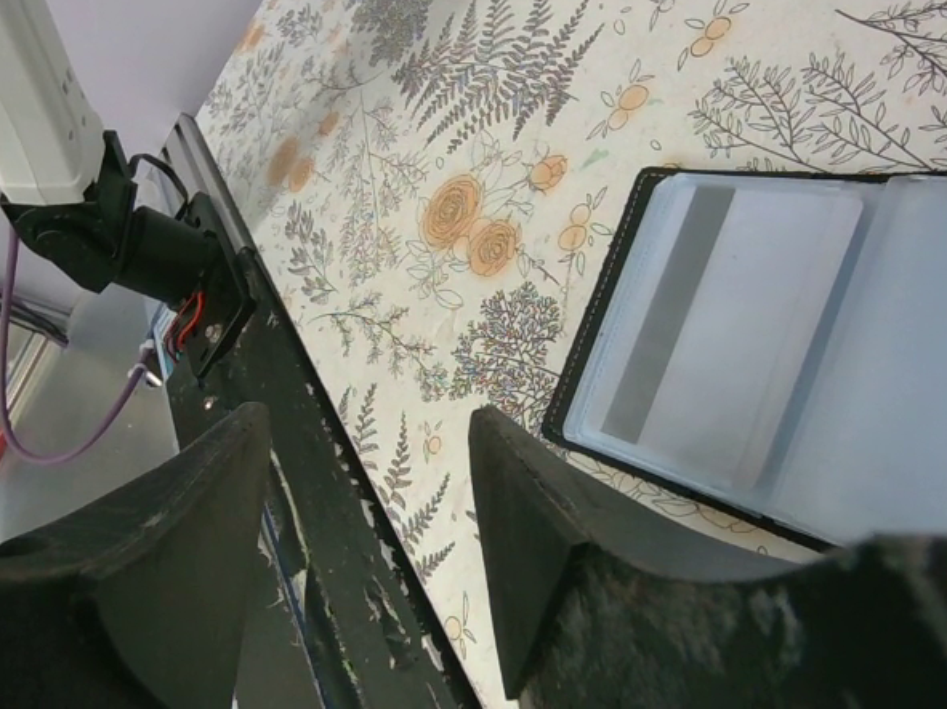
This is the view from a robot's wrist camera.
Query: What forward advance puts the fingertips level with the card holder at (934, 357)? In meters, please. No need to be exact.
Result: I'd say 0.02 m.
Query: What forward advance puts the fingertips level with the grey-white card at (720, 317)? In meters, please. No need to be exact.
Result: I'd say 0.05 m.
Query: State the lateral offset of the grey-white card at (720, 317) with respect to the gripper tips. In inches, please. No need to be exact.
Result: Close to 4 in to the right.
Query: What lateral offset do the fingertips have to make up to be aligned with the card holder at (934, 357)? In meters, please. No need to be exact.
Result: Roughly 0.13 m to the right.
